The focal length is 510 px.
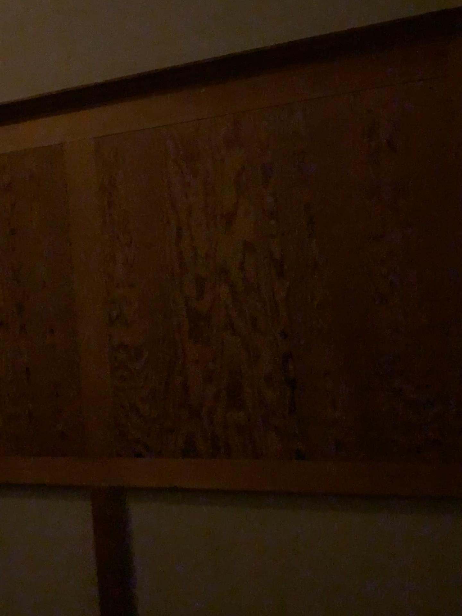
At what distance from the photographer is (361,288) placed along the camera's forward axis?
5.05ft

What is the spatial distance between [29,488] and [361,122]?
1.72 meters

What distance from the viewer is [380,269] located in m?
1.52

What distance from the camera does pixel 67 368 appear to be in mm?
1823

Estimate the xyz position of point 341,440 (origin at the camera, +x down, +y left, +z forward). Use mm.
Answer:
(424, -340, 1565)

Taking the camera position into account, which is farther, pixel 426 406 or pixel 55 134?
pixel 55 134

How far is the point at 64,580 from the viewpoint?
188 centimetres

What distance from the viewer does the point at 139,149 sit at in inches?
68.3

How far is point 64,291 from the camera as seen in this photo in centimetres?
182

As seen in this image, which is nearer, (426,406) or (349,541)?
(426,406)

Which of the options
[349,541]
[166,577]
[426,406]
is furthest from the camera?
[166,577]

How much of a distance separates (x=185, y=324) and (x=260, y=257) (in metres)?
0.33

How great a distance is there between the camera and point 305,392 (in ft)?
5.22

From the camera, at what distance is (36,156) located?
1.85 m

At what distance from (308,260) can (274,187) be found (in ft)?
0.82

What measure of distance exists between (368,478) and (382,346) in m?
0.40

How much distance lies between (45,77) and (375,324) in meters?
1.45

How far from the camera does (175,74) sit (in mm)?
1695

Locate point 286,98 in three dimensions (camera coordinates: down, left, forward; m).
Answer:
(-0.63, -0.17, 1.59)

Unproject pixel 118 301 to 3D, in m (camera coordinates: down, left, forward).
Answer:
(0.00, 0.39, 1.77)

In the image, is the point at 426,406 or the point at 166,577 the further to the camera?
the point at 166,577

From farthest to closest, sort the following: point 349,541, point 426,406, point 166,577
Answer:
point 166,577 > point 349,541 > point 426,406

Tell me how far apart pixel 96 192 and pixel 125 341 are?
525mm
